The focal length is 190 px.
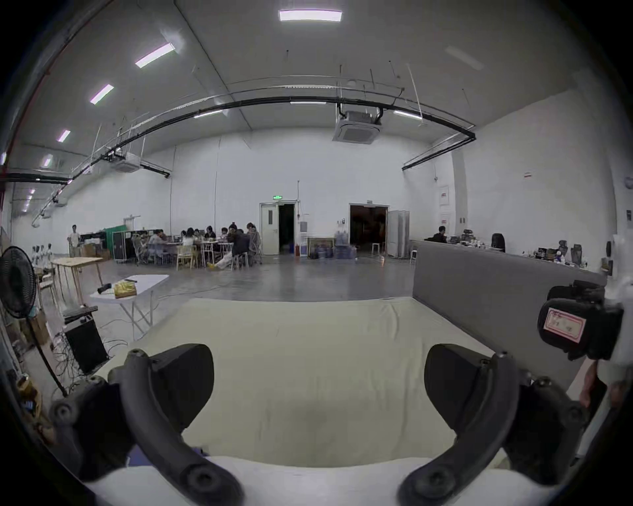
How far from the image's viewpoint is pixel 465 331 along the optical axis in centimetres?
84.0

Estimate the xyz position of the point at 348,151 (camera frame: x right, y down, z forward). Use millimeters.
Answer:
(1270, -4116, 6820)

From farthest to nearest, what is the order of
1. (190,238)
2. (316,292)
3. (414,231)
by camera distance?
(414,231), (190,238), (316,292)

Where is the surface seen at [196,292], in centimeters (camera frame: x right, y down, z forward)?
(-217.4, 70.2, 292.1)

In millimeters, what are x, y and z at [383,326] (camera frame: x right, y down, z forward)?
(413, 450, 1057)

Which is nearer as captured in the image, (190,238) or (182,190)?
(190,238)

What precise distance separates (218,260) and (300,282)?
9.791 ft

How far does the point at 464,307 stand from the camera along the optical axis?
0.881 meters

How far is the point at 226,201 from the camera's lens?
676.3 cm

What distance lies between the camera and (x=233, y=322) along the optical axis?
1.100 meters

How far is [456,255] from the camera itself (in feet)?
3.229

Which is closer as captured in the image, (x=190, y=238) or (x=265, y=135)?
(x=190, y=238)

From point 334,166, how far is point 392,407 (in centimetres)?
754.3

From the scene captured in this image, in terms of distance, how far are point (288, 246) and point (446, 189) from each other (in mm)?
7180

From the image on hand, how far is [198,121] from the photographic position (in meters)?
4.896

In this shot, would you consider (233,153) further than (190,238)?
Yes

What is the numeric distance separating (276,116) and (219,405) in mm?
7672

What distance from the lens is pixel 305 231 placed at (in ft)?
22.878

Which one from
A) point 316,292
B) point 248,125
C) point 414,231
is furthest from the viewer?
point 414,231

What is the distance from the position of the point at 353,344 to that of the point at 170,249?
6318 mm

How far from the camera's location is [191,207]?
6.660m

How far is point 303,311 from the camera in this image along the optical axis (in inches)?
51.98

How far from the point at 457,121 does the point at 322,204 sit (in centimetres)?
593.3
